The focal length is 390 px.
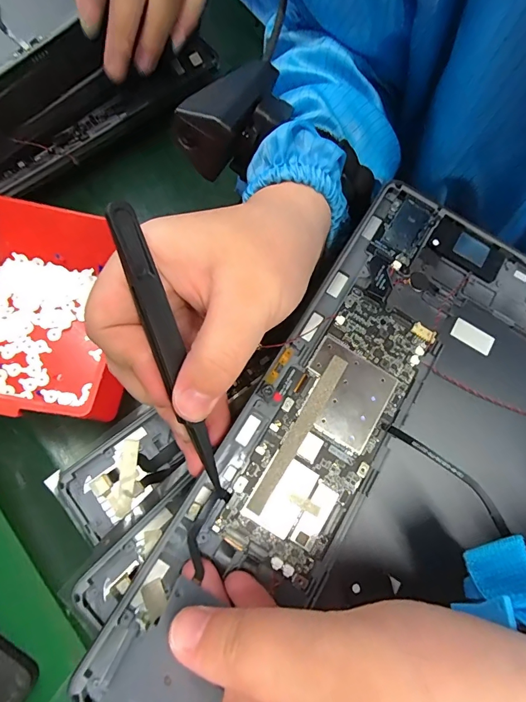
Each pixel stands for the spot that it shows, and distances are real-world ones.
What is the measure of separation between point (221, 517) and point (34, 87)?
0.273 meters

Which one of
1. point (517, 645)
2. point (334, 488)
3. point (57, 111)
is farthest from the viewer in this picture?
point (57, 111)

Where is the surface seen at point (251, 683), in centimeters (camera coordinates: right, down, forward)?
(-0.3, 8.2, 9.7)

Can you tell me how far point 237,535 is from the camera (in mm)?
157

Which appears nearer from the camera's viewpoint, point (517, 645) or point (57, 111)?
point (517, 645)

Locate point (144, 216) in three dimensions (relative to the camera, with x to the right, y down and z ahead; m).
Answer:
(-0.094, -0.106, 0.310)

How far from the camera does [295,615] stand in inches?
4.15

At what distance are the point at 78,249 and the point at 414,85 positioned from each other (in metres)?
0.241

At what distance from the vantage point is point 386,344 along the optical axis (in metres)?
0.183

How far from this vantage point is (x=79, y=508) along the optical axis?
205 millimetres

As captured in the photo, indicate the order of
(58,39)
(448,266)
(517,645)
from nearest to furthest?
(517,645) → (448,266) → (58,39)

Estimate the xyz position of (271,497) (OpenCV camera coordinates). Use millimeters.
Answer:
(4, 60, 161)

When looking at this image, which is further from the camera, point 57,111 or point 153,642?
point 57,111

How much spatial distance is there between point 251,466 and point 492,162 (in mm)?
198

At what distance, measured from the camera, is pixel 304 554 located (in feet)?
0.517

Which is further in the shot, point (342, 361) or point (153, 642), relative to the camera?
point (342, 361)

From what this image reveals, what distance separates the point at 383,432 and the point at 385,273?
0.248 feet

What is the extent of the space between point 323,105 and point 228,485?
197 millimetres

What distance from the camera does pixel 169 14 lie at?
0.801 feet

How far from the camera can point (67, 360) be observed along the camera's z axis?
267mm

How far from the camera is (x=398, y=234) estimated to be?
196mm

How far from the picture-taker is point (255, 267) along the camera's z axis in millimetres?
145
